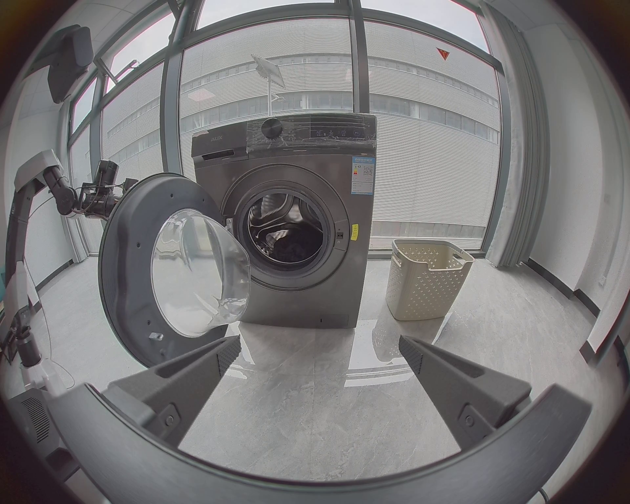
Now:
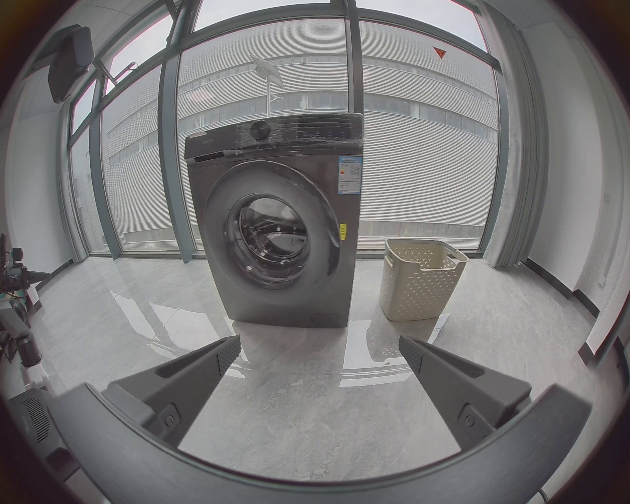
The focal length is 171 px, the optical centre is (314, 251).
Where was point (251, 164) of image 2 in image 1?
[262, 163]
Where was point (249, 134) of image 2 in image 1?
[261, 132]
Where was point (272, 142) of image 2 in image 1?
[284, 140]
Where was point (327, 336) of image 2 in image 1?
[336, 337]
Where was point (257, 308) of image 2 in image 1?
[265, 309]
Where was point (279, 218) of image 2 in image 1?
[286, 218]
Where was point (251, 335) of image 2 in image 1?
[259, 336]
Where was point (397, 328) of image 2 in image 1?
[404, 328]
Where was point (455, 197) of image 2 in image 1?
[458, 198]
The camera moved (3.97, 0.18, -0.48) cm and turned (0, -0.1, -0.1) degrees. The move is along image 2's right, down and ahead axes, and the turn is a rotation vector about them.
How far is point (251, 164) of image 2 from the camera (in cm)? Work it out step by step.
Match in image 1: (262, 163)
Lens distortion: too large to triangulate
Estimated depth ≈ 46.6 cm
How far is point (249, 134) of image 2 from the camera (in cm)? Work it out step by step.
Match in image 1: (261, 132)
Lens distortion: too large to triangulate
Estimated depth ≈ 42.2 cm
